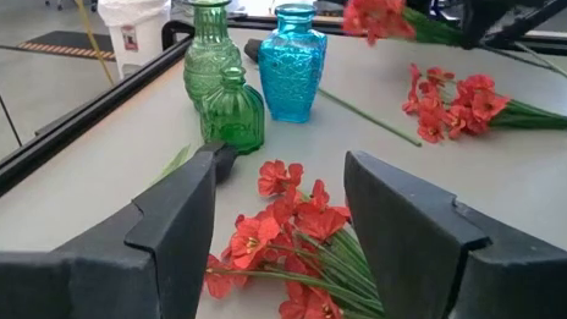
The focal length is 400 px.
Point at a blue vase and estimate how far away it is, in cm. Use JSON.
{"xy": [293, 48], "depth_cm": 42.0}
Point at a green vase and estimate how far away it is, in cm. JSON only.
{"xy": [234, 109], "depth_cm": 39.4}
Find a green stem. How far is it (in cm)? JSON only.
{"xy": [334, 98], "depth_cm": 51.3}
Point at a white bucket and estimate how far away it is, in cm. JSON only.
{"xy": [133, 4], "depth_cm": 205.7}
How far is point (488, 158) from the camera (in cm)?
39.4
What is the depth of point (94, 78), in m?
2.790
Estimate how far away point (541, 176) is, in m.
0.367
